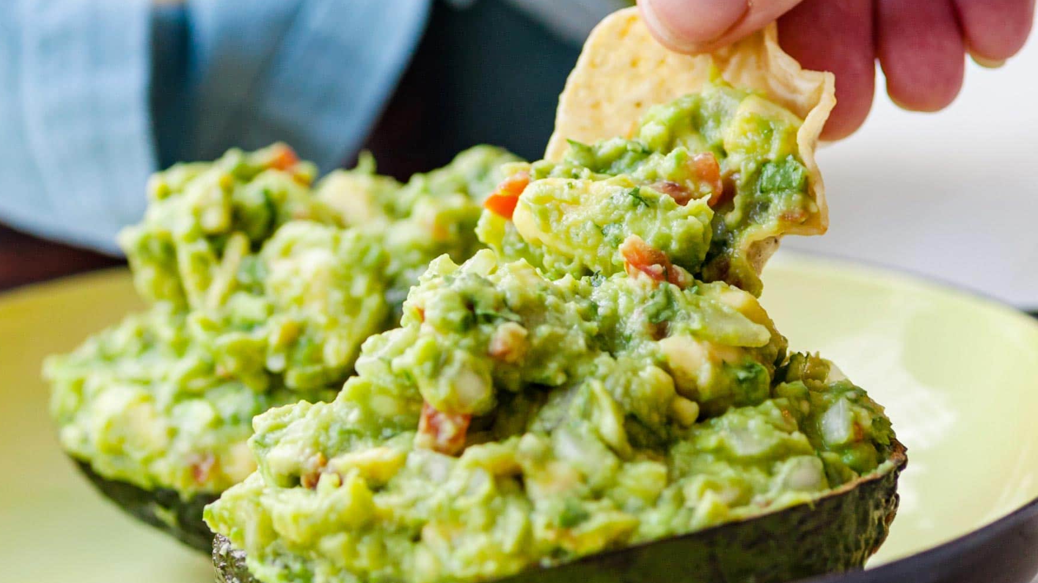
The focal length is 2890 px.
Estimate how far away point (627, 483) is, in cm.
43.2
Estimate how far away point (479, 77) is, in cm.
75.0
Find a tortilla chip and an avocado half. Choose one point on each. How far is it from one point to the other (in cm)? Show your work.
Tortilla chip: pixel (671, 75), depth ≈ 51.8 cm
Avocado half: pixel (609, 576), depth ≈ 42.2 cm
Difference across the image ≈ 7.5 cm
Depth difference = 51.8 - 42.2 = 9.6 cm
Distance = sqrt(difference across the image^2 + depth difference^2) = sqrt(7.5^2 + 9.6^2) = 12.2 cm
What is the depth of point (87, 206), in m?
0.712
